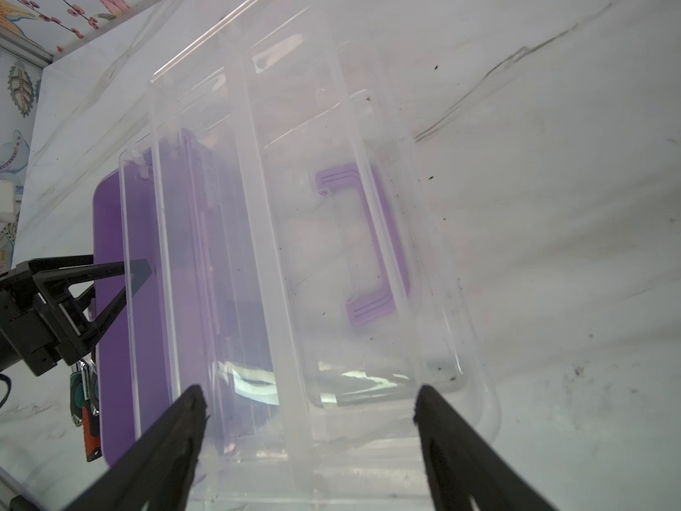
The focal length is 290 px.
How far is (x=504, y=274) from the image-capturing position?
0.214 metres

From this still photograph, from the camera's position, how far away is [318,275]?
0.838 feet

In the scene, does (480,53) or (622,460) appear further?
(480,53)

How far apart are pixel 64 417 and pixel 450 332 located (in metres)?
0.532

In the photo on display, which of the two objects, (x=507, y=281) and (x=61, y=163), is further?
(x=61, y=163)

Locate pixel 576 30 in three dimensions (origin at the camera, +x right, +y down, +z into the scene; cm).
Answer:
(16.2, -14.6, 21.1)

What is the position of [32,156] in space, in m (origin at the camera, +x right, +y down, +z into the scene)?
(-0.617, -0.184, 0.493)

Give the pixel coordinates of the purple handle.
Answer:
(395, 245)

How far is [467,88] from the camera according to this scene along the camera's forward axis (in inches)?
9.13

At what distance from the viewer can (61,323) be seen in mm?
193

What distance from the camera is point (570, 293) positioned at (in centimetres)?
20.2

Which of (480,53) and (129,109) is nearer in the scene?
(480,53)

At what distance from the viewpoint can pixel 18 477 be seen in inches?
16.09

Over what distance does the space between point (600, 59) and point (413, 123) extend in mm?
119

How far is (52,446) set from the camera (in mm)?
384

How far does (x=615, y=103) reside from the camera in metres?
0.202

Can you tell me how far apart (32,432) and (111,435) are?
1.205 feet

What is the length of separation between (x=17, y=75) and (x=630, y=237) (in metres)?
0.978
